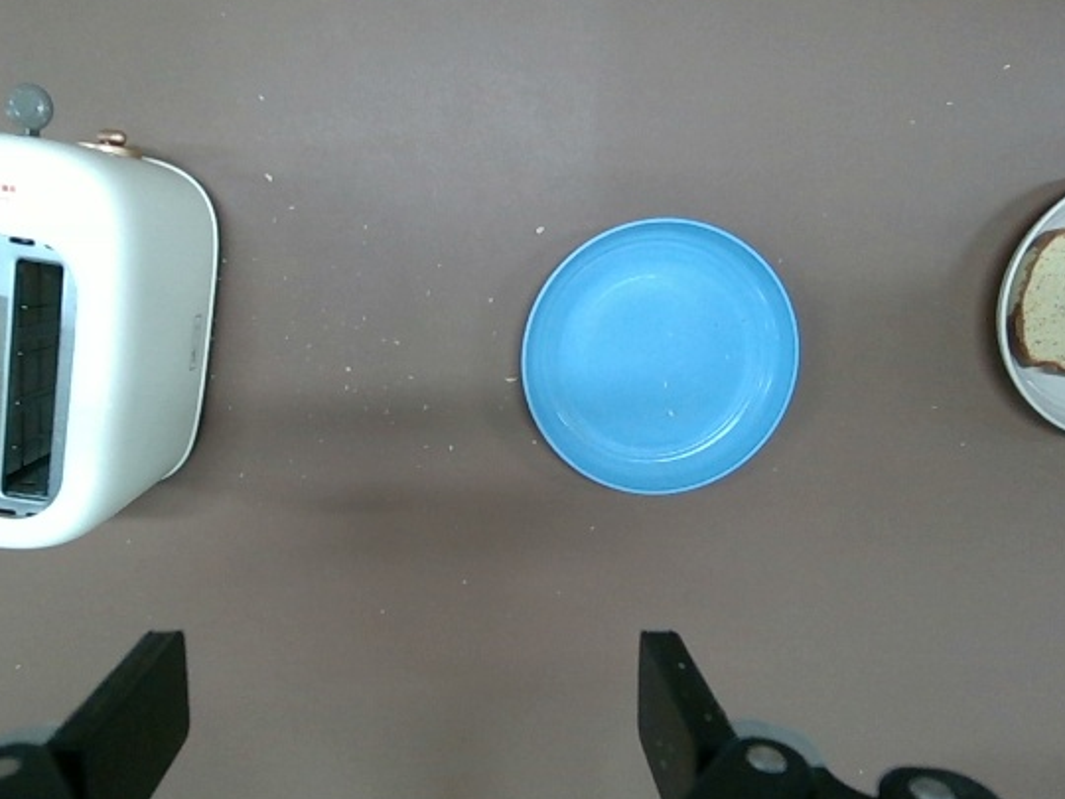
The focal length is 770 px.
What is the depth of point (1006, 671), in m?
0.609
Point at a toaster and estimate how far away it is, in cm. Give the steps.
Location: (87, 239)
Opposite edges: (19, 547), (58, 142)
Span in pixels = √((58 - 19)² + (547 - 142)²) = 407 px
Physical span ≈ 21.6 cm
Depth = focal length × physical span / span in pixels = 770 × 21.6 / 407 = 40.9 cm
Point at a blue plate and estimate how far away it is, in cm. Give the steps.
Location: (661, 340)
Opposite edges: (523, 356), (797, 356)
Span in pixels = 797 - 523 = 274 px
Physical span ≈ 19.7 cm
Depth = focal length × physical span / span in pixels = 770 × 19.7 / 274 = 55.4 cm
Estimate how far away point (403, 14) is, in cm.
52.9
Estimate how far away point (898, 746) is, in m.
0.617
